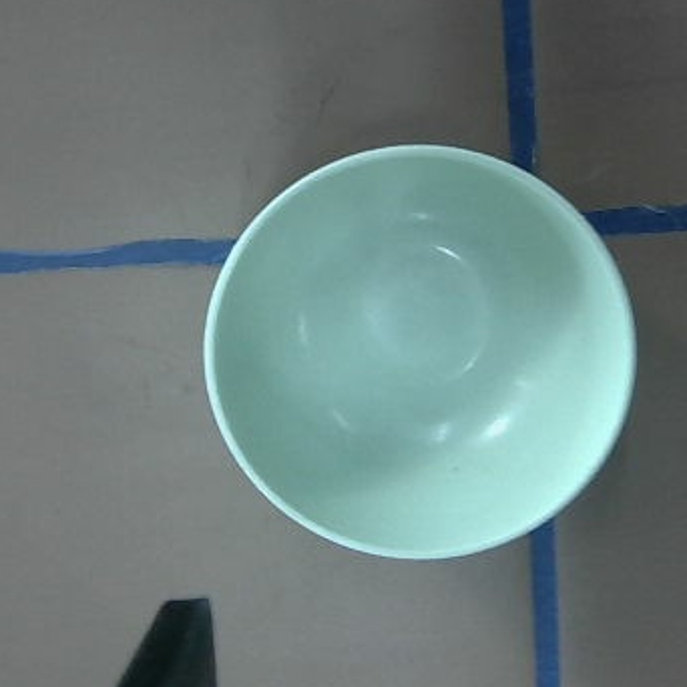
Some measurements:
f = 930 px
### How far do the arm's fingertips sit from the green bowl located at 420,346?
18.7 cm

